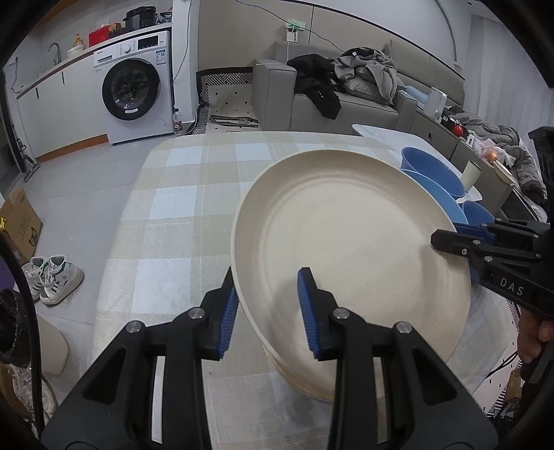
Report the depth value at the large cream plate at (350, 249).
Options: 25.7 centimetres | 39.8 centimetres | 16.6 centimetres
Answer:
16.6 centimetres
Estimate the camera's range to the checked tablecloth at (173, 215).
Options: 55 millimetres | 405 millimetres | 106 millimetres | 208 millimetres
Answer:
405 millimetres
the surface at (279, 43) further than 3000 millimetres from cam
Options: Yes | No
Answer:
No
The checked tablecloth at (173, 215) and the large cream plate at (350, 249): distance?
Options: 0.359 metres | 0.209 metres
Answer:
0.359 metres
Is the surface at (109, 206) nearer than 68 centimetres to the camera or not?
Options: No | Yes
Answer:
No
